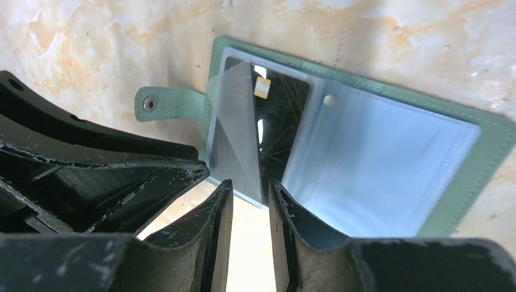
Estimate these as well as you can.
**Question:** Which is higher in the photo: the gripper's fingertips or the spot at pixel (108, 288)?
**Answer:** the gripper's fingertips

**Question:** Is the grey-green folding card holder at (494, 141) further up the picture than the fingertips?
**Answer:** yes

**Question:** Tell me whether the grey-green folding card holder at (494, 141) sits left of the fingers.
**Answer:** no

